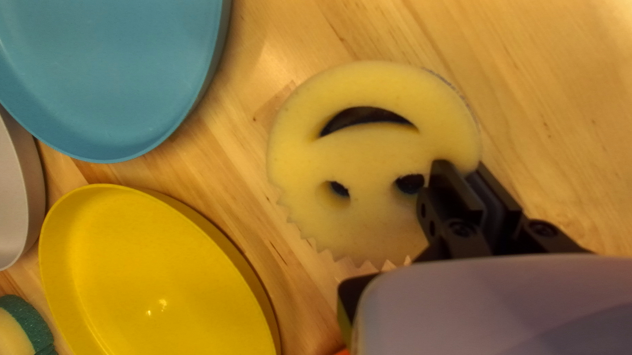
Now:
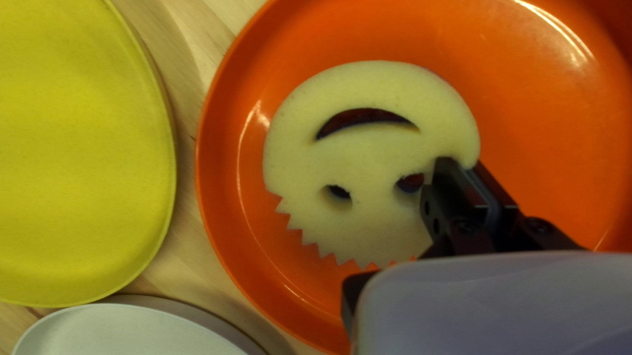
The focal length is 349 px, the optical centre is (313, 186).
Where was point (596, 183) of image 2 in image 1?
out of view
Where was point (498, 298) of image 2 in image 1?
on the gripper
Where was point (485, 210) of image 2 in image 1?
on the gripper
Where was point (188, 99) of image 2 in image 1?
[295, 342]
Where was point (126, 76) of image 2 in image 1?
[254, 315]
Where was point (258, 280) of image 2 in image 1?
out of view
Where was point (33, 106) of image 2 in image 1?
[184, 305]
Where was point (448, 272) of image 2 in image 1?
on the gripper
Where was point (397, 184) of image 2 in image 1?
moved
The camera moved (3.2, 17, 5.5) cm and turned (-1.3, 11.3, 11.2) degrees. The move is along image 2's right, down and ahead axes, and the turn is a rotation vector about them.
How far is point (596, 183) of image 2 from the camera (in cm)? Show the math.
In image 1: out of view, so can't triangulate
Estimated depth ≈ 19.1 cm
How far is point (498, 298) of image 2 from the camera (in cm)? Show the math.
In image 1: it moves with the camera, so can't triangulate
Estimated depth ≈ 6.8 cm
